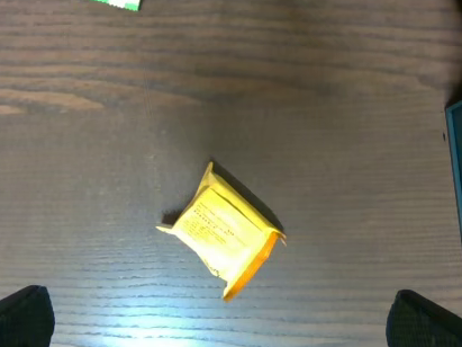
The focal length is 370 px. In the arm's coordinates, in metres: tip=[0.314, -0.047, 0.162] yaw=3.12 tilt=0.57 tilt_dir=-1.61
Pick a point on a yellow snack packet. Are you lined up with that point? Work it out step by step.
Yellow snack packet: at (225, 232)
Going straight down, the gripper lands at: (213, 253)
Offset right in the picture ~ 0.008 m
Offset up in the picture ~ 0.014 m
Picture right, in the arm's axes = (cos(yaw), sin(yaw)) = (cos(3.12), sin(3.12)) = (-1.000, 0.022)
Picture up, in the arm's axes = (-sin(yaw), cos(yaw)) = (-0.022, -1.000)
Move = offset right * picture right + offset up * picture up = 0.008 * (-1.000, 0.022) + 0.014 * (-0.022, -1.000) = (-0.008, -0.014) m
New position = tip + move = (0.314, -0.047) + (-0.008, -0.014) = (0.306, -0.061) m
Length of the move = sqrt((-0.008)**2 + (-0.014)**2) = 0.016 m
Lined up (within 0.02 m)? 0.016 < 0.02, so yes
